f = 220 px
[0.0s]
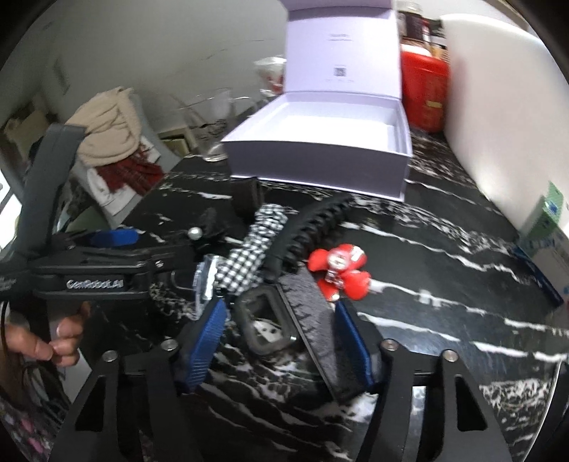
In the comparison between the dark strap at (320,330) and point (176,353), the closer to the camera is point (176,353).
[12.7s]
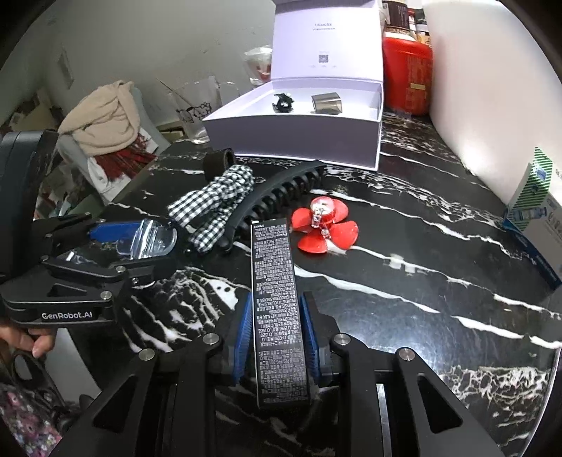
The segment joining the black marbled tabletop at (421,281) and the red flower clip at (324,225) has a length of 8.4 cm.
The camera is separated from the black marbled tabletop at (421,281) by 12.8 cm.
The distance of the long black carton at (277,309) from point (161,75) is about 109.1 cm.
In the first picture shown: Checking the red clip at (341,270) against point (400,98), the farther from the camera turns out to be point (400,98).
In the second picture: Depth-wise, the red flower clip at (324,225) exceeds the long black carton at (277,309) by 4.2 cm.
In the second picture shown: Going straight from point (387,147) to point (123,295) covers 31.3 cm.
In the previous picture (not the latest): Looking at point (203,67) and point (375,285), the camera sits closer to point (375,285).
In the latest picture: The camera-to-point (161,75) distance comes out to 66.1 cm.
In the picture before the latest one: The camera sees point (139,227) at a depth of 27.3 cm.
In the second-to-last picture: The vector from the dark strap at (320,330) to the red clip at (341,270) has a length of 4.6 cm.
